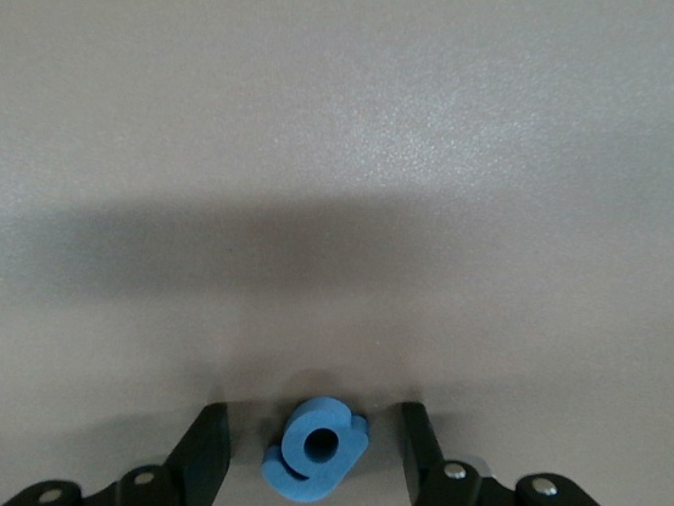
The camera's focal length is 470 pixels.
So how far away from us is the blue letter located at column 317, row 448 in this picture? Give it in centimetres. Answer in JSON.
Answer: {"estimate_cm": 15.2}
Estimate the true distance between the blue letter located at column 317, row 448 and the spot at column 664, row 501. Give it in centimetres. Answer in JSON.
Answer: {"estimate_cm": 11.6}
Depth estimate for the spot at column 664, row 501, please. Give it in centimetres. Answer in JSON.
Answer: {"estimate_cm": 15.2}
How much distance lies between the spot at column 62, row 160 and the spot at column 351, row 5, point to point? Give it in centimetres. Answer in JSON.
Answer: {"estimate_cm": 9.5}
Depth of the spot at column 213, row 206 from the viewer? Give it in centimetres. Answer in JSON.
Answer: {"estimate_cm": 14.1}
Give me the range from the camera to the spot at column 445, row 1. Give it in centimetres. Answer in JSON.
Answer: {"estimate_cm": 13.3}
Looking at this photo, what's the depth of the spot at column 62, row 160? Give it in centimetres. Answer in JSON.
Answer: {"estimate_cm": 13.9}
